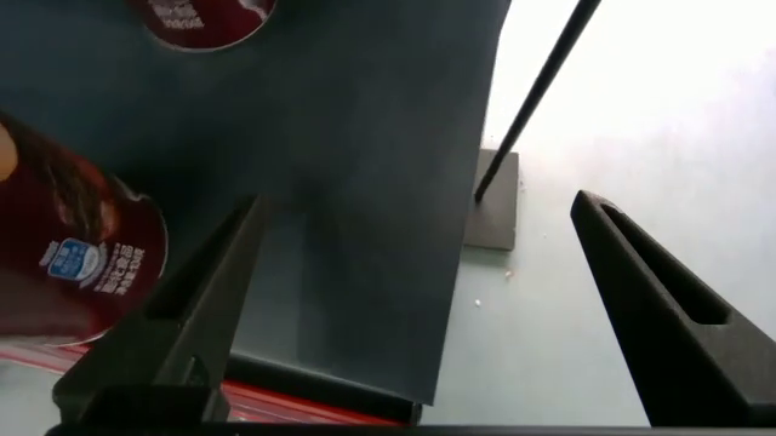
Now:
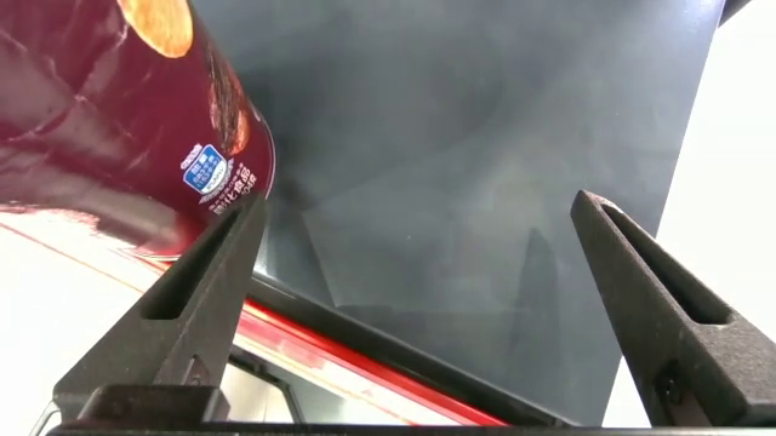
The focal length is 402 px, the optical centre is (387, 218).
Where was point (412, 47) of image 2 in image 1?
[268, 107]
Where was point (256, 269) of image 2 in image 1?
hidden
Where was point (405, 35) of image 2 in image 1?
[260, 98]
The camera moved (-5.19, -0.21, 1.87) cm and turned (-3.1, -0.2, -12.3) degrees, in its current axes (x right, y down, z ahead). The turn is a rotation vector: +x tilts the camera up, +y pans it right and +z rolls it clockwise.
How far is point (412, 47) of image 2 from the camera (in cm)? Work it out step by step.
In image 1: (268, 107)
Lens distortion: small
Corrected for the turn = (268, 107) rotated by (3.1, 0.2, 12.3) degrees = (297, 60)
Parallax in x = 297 - 412 = -115 px
Pixels from centre = 297 - 387 = -90 px
Depth = (focal length · move right - pixels from centre · move ahead) / parallax = (402 · (-5.19) - (-90) · 1.87) / (-115) = (-2086.38 - (-168.3)) / (-115) = -1918.08 / (-115) = 16.7 cm
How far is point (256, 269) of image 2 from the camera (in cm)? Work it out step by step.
In image 1: hidden, so can't triangulate
Estimated depth ≈ 13.9 cm
